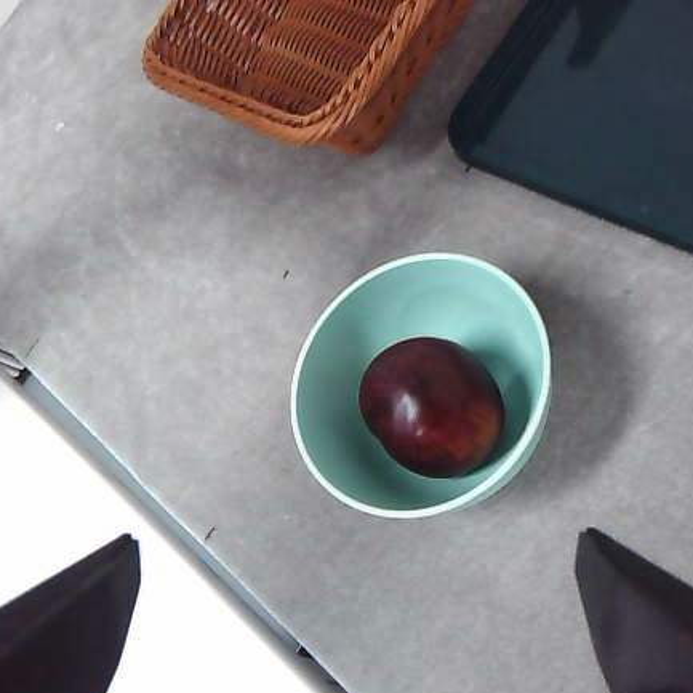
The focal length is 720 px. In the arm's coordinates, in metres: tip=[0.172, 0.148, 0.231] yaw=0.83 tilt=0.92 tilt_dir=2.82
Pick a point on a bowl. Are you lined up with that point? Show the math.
Bowl: pixel (354, 328)
Spot straight below the gripper: (604, 656)
Gap right in the picture ≈ -0.091 m
Gap up in the picture ≈ 0.151 m
Picture right, in the arm's axes = (cos(yaw), sin(yaw)) = (cos(0.83), sin(0.83)) = (0.675, 0.738)
Picture up, in the arm's axes = (-sin(yaw), cos(yaw)) = (-0.738, 0.675)
Move = gap right * picture right + gap up * picture up = -0.091 * (0.675, 0.738) + 0.151 * (-0.738, 0.675) = (-0.173, 0.035) m
New position = tip + move = (0.172, 0.148) + (-0.173, 0.035) = (-0.001, 0.183) m
Length of the move = sqrt((-0.173)^2 + 0.035^2) = 0.177 m
Lined up (within 0.02 m)? 0.177 >= 0.02, so no
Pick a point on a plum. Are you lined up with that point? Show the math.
Plum: pixel (431, 405)
Spot straight below the gripper: (604, 656)
Gap right in the picture ≈ -0.045 m
Gap up in the picture ≈ 0.094 m
Picture right, in the arm's axes = (cos(yaw), sin(yaw)) = (cos(0.83), sin(0.83)) = (0.675, 0.738)
Picture up, in the arm's axes = (-sin(yaw), cos(yaw)) = (-0.738, 0.675)
Move = gap right * picture right + gap up * picture up = -0.045 * (0.675, 0.738) + 0.094 * (-0.738, 0.675) = (-0.100, 0.030) m
New position = tip + move = (0.172, 0.148) + (-0.100, 0.030) = (0.072, 0.178) m
Length of the move = sqrt((-0.100)^2 + 0.030^2) = 0.104 m
Lined up (within 0.02 m)? 0.104 >= 0.02, so no
